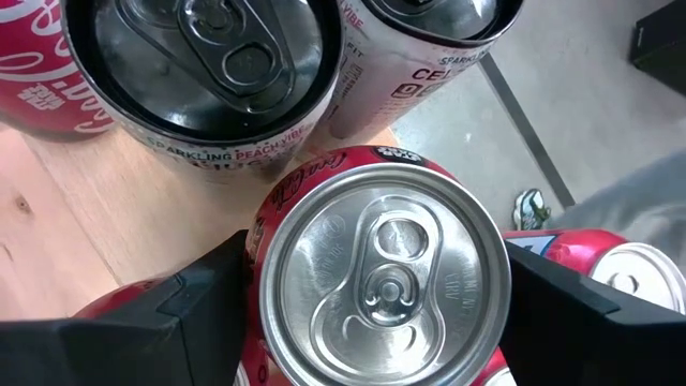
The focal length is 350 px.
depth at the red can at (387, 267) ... 3 in
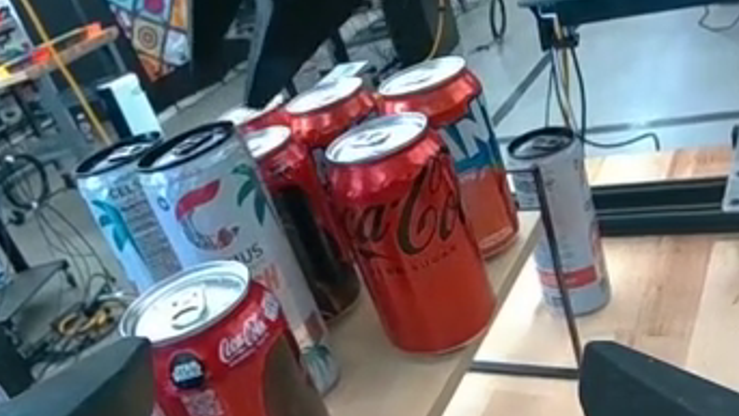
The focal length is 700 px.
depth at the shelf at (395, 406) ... 14 in
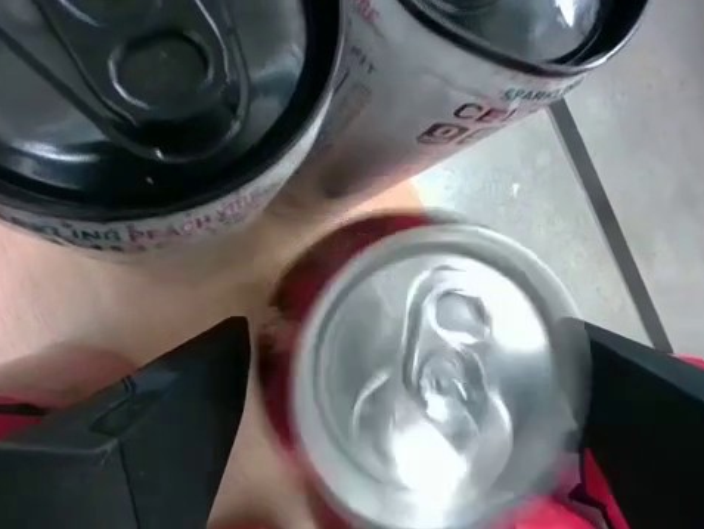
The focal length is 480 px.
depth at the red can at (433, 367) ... 3 in
